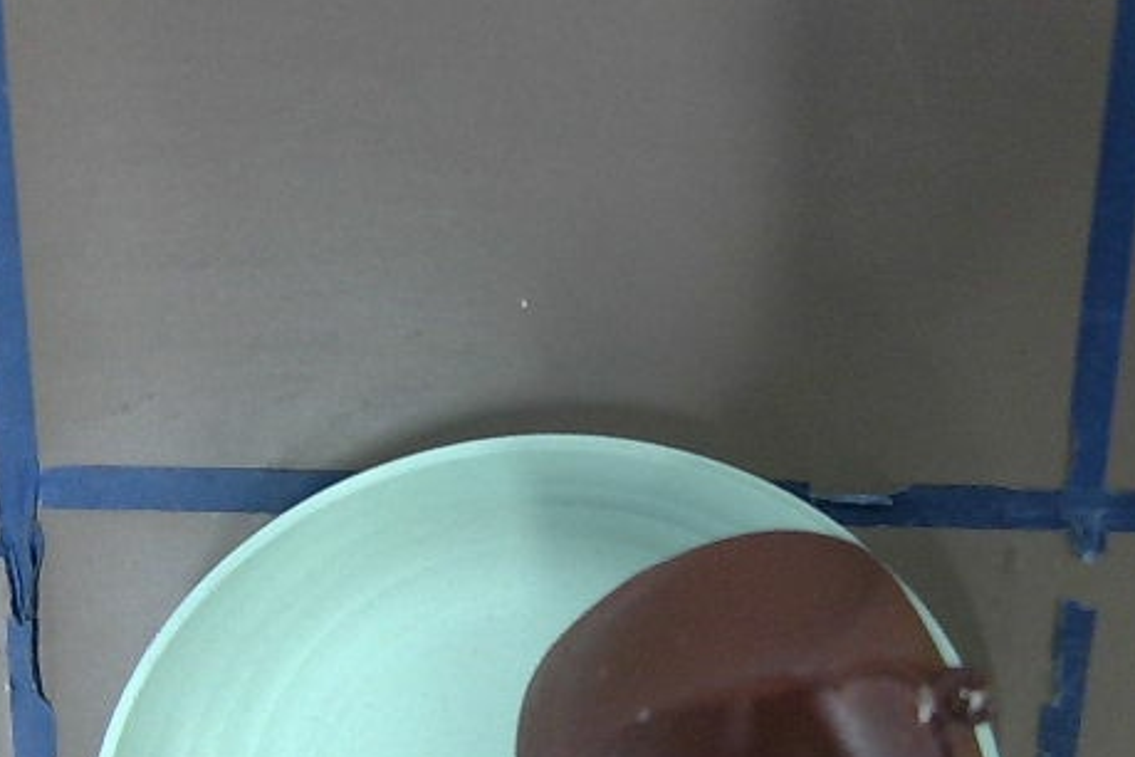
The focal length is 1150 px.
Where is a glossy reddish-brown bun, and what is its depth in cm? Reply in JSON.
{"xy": [755, 716], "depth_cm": 13.2}
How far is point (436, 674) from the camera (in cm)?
26.2
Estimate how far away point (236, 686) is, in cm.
25.4
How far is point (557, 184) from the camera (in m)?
0.24
